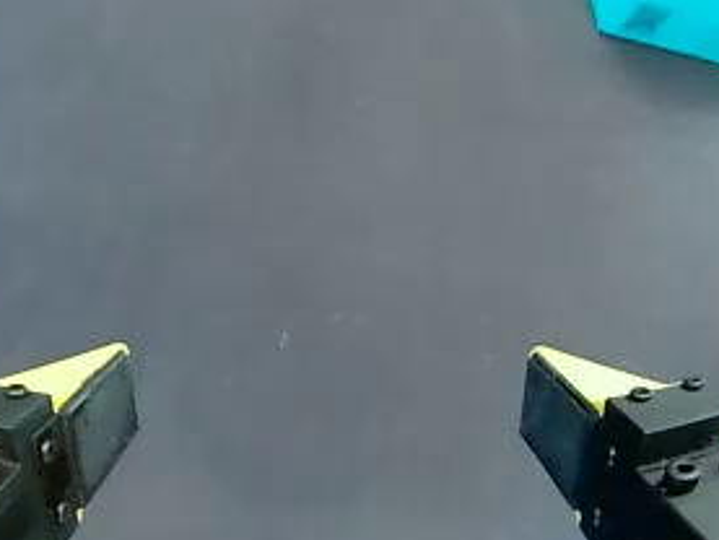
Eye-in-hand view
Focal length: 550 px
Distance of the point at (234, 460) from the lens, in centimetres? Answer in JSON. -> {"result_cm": 35.1}
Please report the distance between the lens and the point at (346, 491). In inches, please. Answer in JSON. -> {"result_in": 14.1}
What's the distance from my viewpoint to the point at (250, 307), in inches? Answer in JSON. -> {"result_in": 14.8}
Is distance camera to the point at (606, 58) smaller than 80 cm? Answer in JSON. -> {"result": true}
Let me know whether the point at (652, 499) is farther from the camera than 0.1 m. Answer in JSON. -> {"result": false}
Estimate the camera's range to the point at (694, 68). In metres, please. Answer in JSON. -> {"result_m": 0.503}
